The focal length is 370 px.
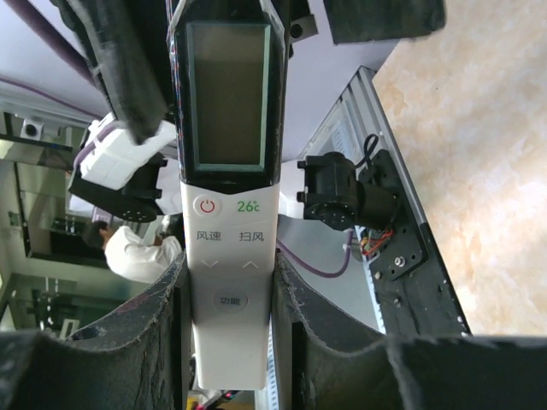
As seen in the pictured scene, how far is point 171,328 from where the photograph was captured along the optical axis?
0.07 m

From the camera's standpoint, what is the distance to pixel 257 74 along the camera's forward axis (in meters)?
0.08

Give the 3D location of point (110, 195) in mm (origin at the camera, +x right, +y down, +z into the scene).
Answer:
(-204, -12, 447)

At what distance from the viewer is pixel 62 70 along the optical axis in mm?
655

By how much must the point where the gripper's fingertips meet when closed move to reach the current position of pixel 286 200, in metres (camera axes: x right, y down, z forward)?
(0.032, -0.028, 0.334)

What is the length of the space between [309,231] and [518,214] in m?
0.42

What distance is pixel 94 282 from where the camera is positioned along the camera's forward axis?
422.0cm

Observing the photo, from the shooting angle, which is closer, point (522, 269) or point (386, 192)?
point (522, 269)

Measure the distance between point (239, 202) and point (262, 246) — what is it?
0.02 meters

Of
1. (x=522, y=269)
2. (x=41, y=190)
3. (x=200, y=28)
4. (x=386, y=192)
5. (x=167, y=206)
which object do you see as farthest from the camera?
(x=41, y=190)

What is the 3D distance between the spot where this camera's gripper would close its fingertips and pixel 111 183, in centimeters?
34.2

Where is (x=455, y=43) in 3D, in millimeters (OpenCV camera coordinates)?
(237, -211, 499)

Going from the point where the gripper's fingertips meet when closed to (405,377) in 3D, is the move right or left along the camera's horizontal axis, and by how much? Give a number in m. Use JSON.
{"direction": "right", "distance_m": 0.027}

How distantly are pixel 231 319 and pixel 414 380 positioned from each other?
3.86 inches

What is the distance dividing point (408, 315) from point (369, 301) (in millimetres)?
83

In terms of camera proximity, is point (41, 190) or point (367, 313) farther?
point (41, 190)

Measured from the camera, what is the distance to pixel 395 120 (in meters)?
0.59

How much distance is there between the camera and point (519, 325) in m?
0.36

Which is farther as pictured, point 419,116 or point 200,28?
point 419,116

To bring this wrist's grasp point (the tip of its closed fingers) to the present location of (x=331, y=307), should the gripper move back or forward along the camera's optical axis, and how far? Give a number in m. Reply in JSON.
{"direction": "back", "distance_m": 0.056}

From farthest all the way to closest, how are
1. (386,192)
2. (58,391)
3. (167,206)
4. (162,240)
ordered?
(162,240)
(386,192)
(167,206)
(58,391)

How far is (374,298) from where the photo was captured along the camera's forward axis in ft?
1.77

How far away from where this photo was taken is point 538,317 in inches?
13.56

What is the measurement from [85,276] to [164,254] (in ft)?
7.44

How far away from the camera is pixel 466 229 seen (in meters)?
0.43

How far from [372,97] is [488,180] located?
293 millimetres

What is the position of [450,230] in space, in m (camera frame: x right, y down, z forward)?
(0.208, 0.030, 0.450)
